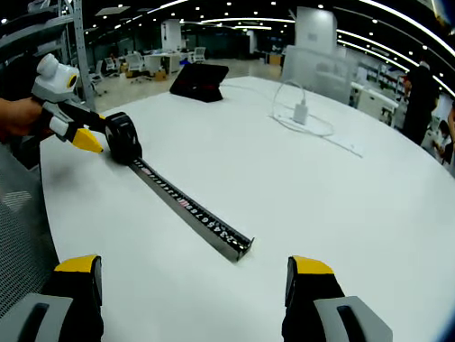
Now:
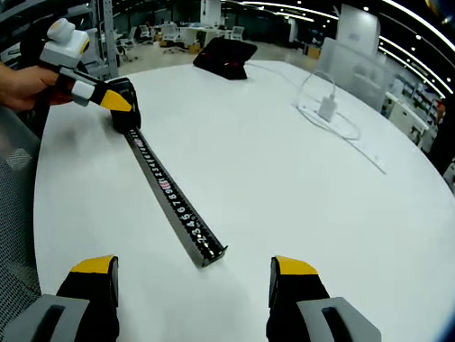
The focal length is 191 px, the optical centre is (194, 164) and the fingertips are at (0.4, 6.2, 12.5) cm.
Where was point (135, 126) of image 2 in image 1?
[138, 157]
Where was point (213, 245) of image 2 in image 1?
[241, 240]
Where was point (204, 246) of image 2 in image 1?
[234, 243]
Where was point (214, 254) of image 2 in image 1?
[244, 247]
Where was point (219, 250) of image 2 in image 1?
[247, 243]
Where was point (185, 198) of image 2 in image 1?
[205, 210]
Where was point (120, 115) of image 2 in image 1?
[121, 148]
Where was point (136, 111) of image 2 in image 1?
[136, 143]
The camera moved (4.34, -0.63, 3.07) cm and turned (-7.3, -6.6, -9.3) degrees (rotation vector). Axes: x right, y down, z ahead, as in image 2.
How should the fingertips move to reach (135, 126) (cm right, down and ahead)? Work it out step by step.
Same point in image 1: (138, 157)
Lens distortion: small
With the camera's turn undone = (138, 157) rotated by (7.3, 6.6, 9.3) degrees = (164, 126)
Disparity in x = 164 - 135 = 29 px
Pixels from centre = 164 - 194 = -30 px
Depth = (focal length * move right - pixels from centre * move ahead) / disparity = (191 * 4.34 - (-30) * 3.07) / 29 = (828.94 - (-92.1)) / 29 = 921.04 / 29 = 31.8 cm
Right of the camera ≈ -10.2 cm
Down from the camera ≈ -6.5 cm
From the fingertips = (right, down, depth) - fingertips = (-10.2, -6.5, 31.8) - (0.4, 6.2, 12.5) = (-10.6, -12.7, 19.3) cm
Is that point where the fingertips would close? no
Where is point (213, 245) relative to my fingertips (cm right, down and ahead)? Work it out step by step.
Same point in image 1: (241, 240)
Lens distortion: small
With the camera's turn undone = (241, 240) rotated by (7.3, 6.6, 9.3) degrees = (251, 223)
Disparity in x = 251 - 213 = 38 px
Pixels from centre = 251 - 194 = 57 px
Depth = (focal length * move right - pixels from centre * move ahead) / disparity = (191 * 4.34 - 57 * 3.07) / 38 = (828.94 - 174.99) / 38 = 653.95 / 38 = 17.2 cm
Right of the camera ≈ 1.9 cm
Down from the camera ≈ 7.8 cm
From the fingertips = (right, down, depth) - fingertips = (1.9, 7.8, 17.2) - (0.4, 6.2, 12.5) = (1.5, 1.6, 4.7) cm
Is that point where the fingertips would close? no
